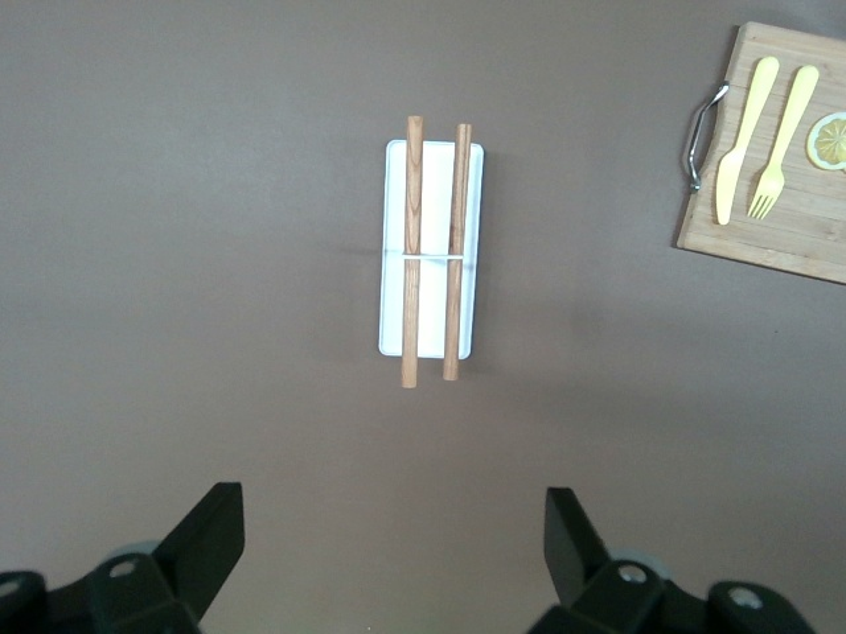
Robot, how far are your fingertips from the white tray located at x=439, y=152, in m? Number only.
0.441
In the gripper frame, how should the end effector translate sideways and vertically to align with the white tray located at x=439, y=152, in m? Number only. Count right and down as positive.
(0.022, -0.206)
